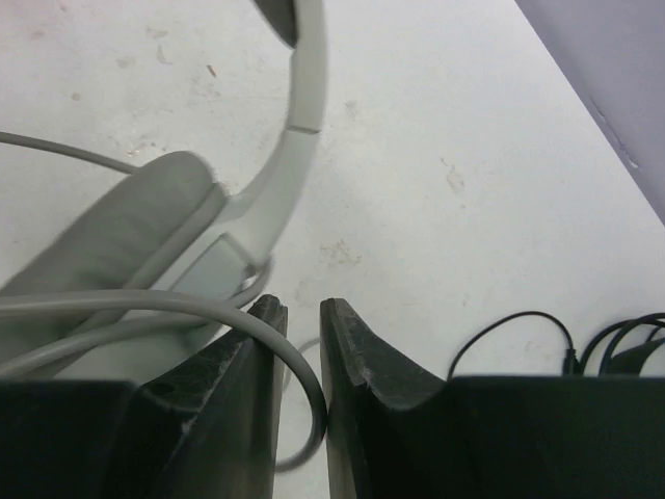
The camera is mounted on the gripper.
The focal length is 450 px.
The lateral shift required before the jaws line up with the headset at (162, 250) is 3.8 cm to the left.
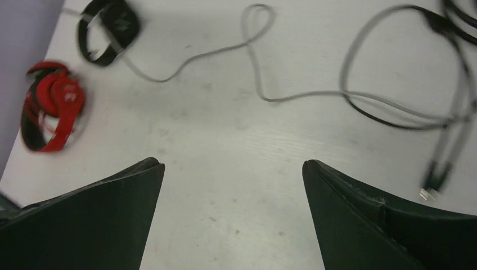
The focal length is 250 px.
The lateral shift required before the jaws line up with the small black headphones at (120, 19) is 21.8 cm to the left.
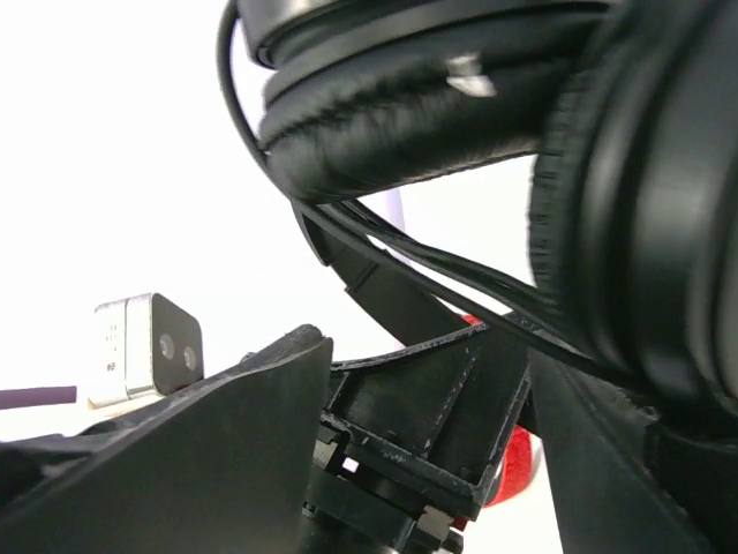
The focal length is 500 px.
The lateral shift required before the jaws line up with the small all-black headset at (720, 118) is 3.7 cm to the right.
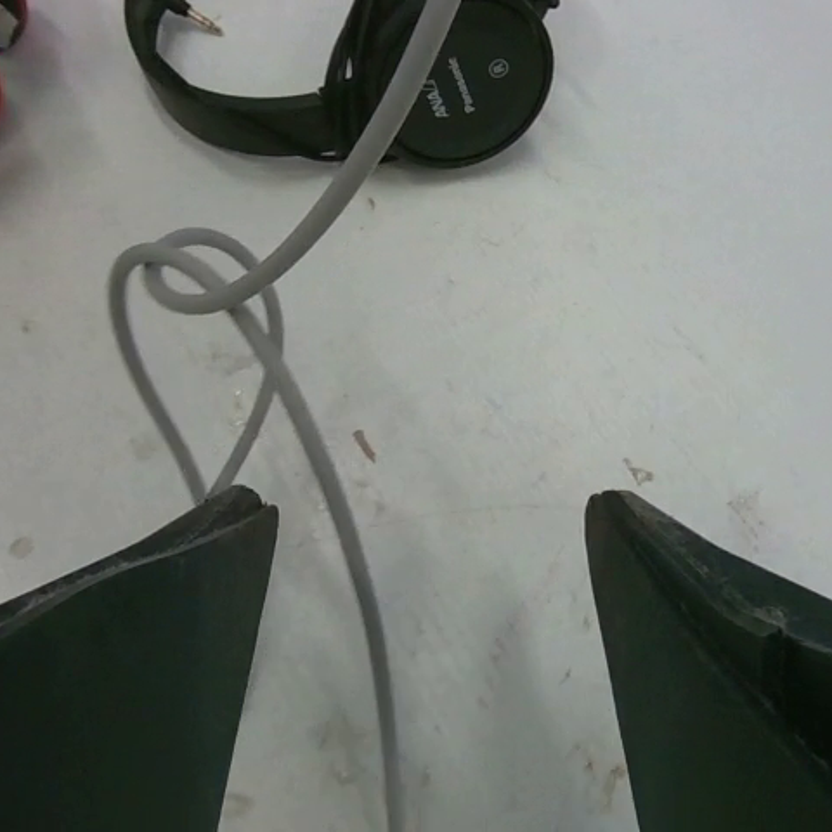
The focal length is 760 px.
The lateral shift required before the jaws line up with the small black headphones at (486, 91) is 1.9 cm to the right.
